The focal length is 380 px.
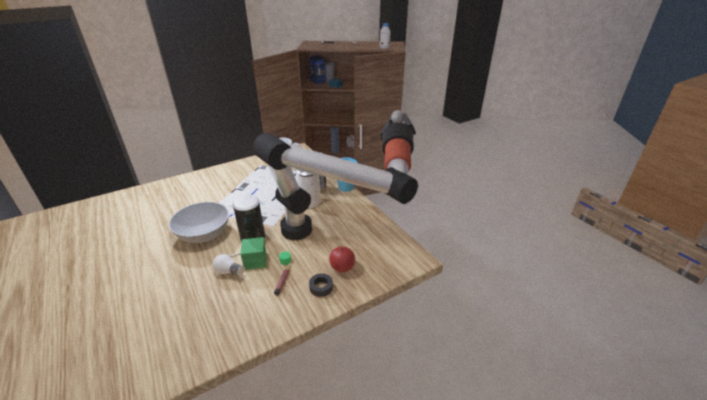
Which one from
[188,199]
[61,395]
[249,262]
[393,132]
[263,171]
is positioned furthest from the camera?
[263,171]

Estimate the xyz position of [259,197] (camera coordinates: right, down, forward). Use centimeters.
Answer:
(-29.0, -0.6, 116.9)

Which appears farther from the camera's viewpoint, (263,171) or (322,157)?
(263,171)

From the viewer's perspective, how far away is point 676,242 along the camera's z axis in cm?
203.3

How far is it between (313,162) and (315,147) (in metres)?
1.98

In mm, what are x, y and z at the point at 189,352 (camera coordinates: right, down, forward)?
(-317, 296, 731)

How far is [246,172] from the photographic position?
1299 mm

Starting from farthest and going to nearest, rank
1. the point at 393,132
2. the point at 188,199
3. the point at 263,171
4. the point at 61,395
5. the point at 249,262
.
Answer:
the point at 263,171, the point at 188,199, the point at 393,132, the point at 249,262, the point at 61,395

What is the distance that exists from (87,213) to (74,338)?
1.551 feet

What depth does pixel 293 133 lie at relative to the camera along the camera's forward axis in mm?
2517

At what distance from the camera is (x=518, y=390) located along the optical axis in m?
1.54

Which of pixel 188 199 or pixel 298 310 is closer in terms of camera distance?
pixel 298 310

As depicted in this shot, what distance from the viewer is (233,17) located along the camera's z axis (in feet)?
8.37

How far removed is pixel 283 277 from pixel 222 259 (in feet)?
0.49

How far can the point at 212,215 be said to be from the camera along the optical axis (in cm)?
106.2

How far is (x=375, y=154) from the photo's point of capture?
2.55 m

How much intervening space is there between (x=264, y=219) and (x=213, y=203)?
14.8cm

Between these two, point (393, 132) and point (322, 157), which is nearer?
point (322, 157)

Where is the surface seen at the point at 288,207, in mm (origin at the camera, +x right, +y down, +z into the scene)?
(-163, 18, 938)

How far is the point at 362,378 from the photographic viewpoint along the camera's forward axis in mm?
1584

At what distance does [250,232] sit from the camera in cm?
95.7

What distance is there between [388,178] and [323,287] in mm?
287

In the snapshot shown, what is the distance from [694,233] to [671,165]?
0.42 meters
